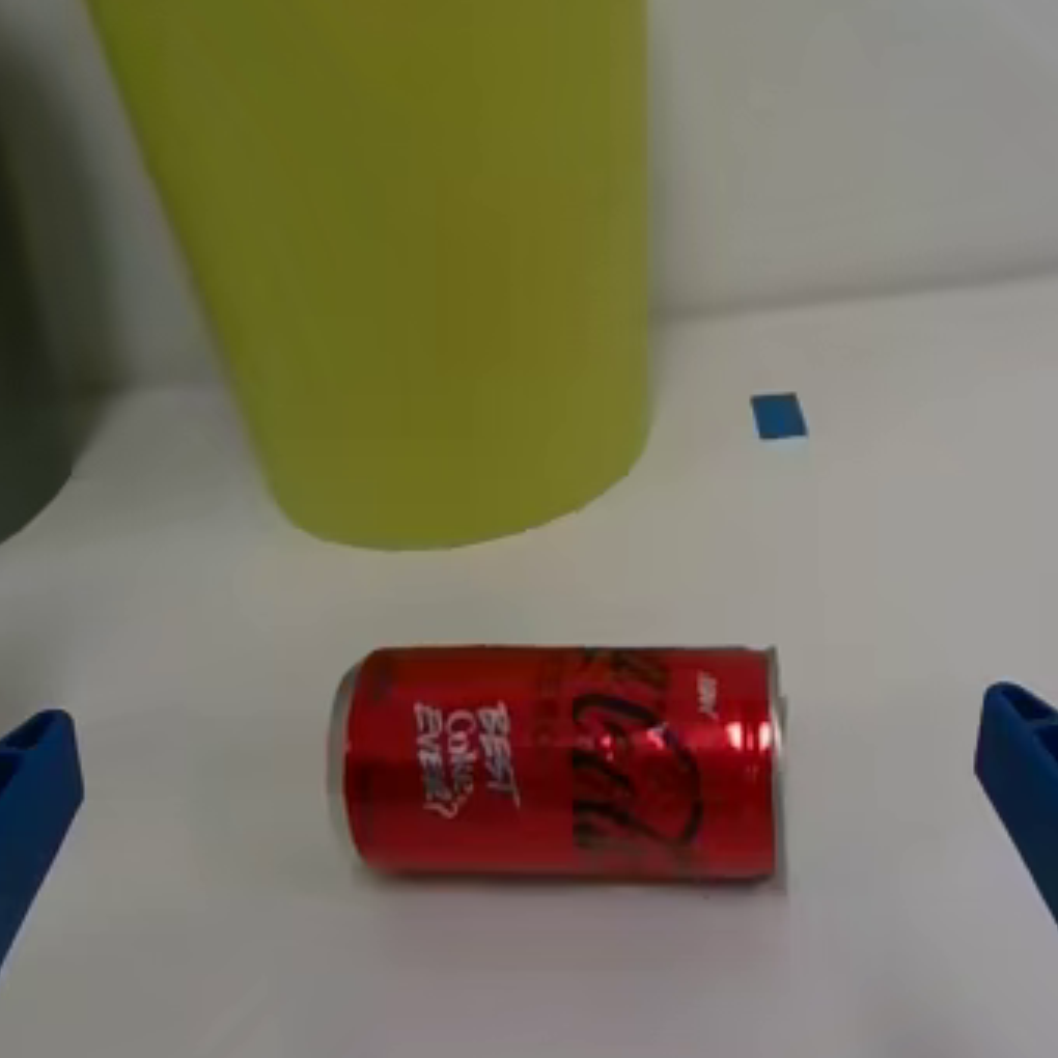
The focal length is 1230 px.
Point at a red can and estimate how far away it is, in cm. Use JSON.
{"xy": [418, 760], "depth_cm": 27.8}
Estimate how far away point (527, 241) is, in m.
0.39
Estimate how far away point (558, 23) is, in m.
0.36
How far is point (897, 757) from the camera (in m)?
0.32
